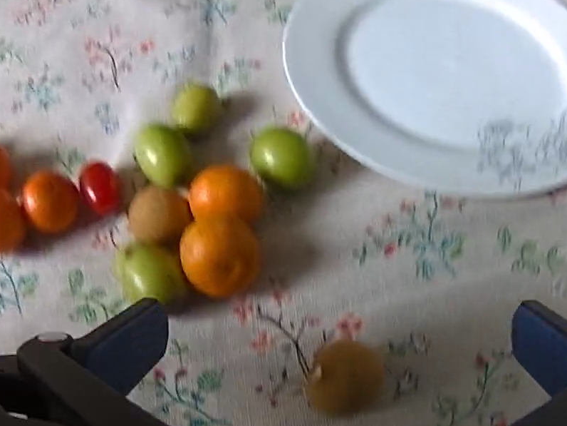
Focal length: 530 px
farthest of the white plate and the kiwi at (345, 377) ... The white plate
the kiwi at (345, 377)_width ... 0.028 metres
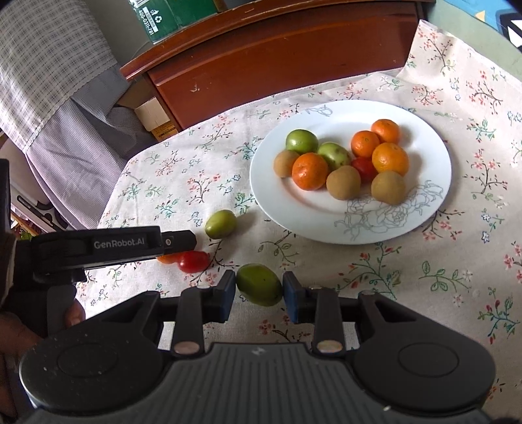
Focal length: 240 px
farthest of the red cherry tomato at (192, 261) and the floral cloth ... The red cherry tomato
the green fruit at (258, 283)_width ... 0.030 metres
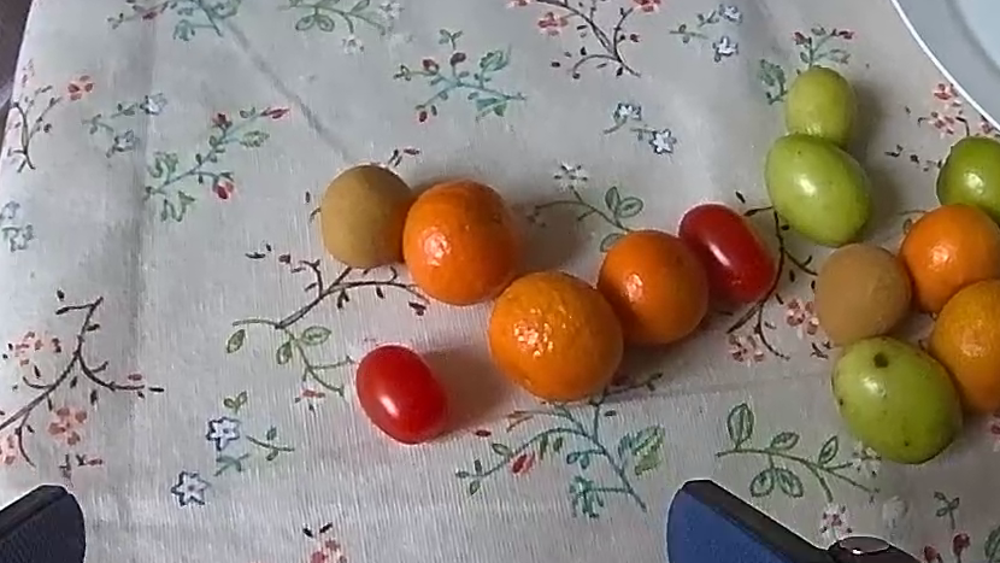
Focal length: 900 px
the red cherry tomato at (399, 392)_width ... 0.026 metres
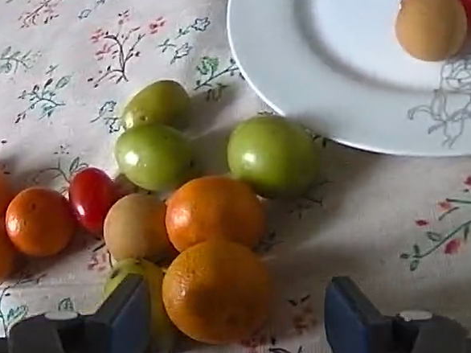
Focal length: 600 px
the orange at (218, 288)_width ... 0.033 metres
